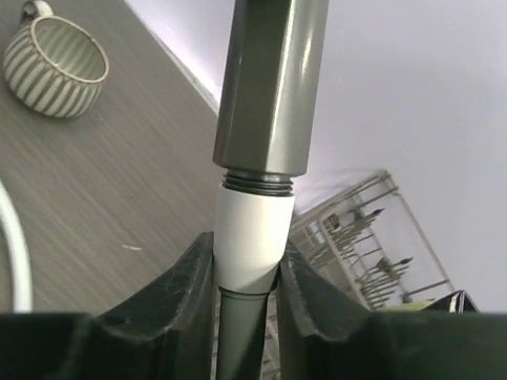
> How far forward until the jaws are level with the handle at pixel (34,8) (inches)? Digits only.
14.4
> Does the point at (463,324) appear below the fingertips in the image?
yes
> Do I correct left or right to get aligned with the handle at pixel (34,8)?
left
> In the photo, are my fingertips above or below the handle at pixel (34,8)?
below
